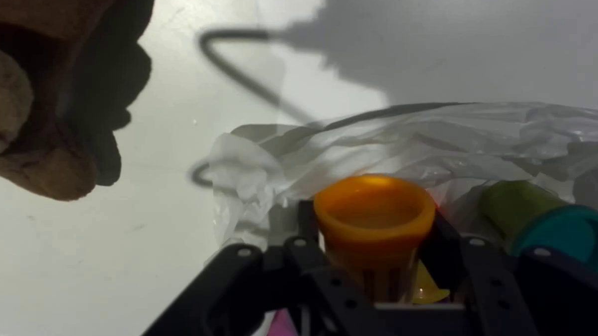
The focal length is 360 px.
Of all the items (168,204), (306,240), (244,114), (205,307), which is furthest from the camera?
(168,204)

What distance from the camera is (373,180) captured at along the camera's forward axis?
0.173m

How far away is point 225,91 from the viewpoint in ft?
0.679

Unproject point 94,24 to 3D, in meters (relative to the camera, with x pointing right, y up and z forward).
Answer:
(-0.090, 0.063, 0.161)

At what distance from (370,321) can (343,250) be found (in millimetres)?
64

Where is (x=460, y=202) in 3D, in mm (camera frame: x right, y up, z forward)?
(93, -20, 210)

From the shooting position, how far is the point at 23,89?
13.5cm

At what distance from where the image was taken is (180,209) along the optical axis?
23.6 cm

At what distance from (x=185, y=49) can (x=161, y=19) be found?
0.060 ft

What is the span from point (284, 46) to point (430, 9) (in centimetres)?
7.9

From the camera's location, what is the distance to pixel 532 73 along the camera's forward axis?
0.204 m

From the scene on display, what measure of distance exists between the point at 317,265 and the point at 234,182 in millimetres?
103

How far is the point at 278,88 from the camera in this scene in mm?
206

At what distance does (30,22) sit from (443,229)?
0.176 m

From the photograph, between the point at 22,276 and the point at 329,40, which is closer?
the point at 329,40

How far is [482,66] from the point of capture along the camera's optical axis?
20.2cm

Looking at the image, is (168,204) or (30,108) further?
(168,204)

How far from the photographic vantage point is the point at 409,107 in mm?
211

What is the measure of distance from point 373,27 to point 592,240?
0.152 meters

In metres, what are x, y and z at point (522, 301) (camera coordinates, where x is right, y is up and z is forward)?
(0.055, -0.033, 0.089)

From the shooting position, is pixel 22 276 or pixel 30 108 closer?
pixel 30 108

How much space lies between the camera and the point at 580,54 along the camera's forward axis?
200 millimetres

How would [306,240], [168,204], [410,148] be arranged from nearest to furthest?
[306,240] < [410,148] < [168,204]
